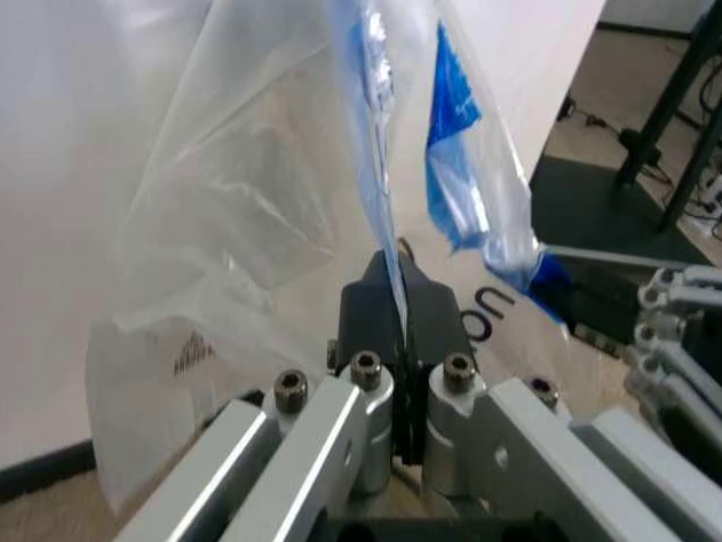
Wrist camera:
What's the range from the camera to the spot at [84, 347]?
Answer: 17.0 inches
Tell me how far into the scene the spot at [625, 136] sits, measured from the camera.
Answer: 71.1 inches
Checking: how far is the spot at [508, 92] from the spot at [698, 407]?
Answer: 17.7 inches
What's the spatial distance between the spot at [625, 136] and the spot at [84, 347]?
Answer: 86.2 inches
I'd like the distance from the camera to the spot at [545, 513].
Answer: 2.5 inches
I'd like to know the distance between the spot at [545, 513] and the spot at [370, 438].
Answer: 1.5 inches
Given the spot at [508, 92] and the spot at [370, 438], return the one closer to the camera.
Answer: the spot at [370, 438]
